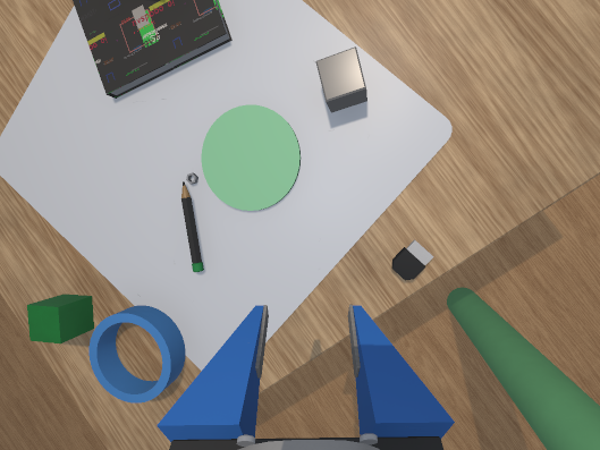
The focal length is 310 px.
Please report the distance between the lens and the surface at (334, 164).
around 28.2 cm

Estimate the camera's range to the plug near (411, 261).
around 26.1 cm

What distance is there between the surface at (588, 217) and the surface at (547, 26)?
around 84.6 cm

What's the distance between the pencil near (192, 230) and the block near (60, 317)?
around 16.1 cm

